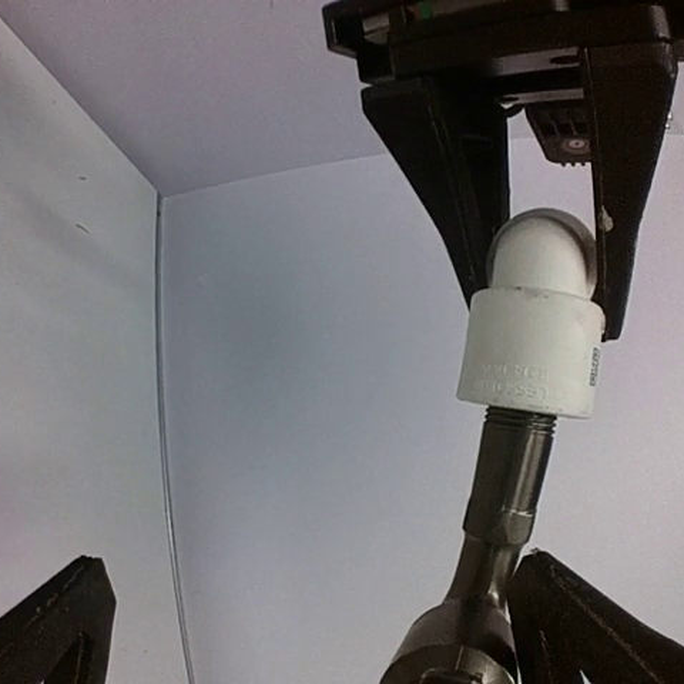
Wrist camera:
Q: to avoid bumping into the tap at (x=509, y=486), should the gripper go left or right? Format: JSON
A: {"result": "left"}
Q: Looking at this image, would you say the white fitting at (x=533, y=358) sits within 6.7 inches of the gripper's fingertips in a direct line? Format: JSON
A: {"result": true}
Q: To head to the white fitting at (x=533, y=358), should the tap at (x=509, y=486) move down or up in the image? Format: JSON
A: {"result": "up"}
